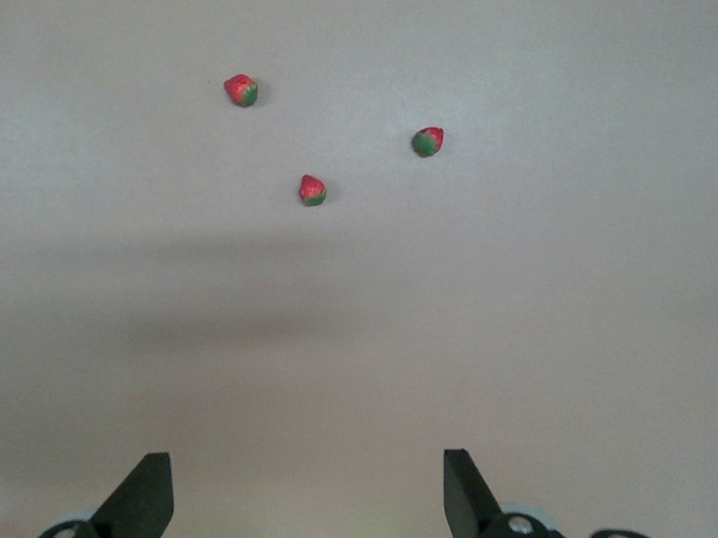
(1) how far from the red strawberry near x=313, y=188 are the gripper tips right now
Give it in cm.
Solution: 40.8 centimetres in a straight line.
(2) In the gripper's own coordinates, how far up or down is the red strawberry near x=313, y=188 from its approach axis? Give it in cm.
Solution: Move the gripper 13.1 centimetres up.
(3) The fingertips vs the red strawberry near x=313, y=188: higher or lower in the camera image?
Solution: In the camera image, the fingertips appear lower than the red strawberry near x=313, y=188.
